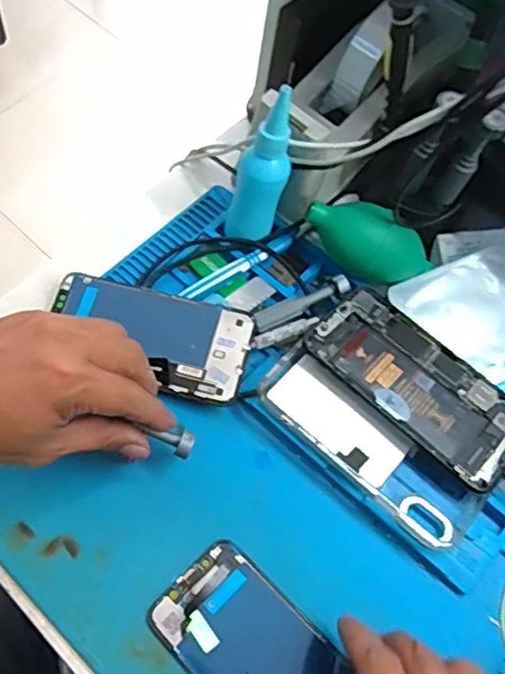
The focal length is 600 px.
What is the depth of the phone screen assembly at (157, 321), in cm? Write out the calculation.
Endpoints: (51, 310), (245, 360)
Physical size ≈ 14.0 cm
Size in the image = √((245 − 51)² + (360 − 310)²) = 200 px
Distance from the camera = focal length × physical size / size in the image = 600 × 14.0 / 200 = 42.0 cm
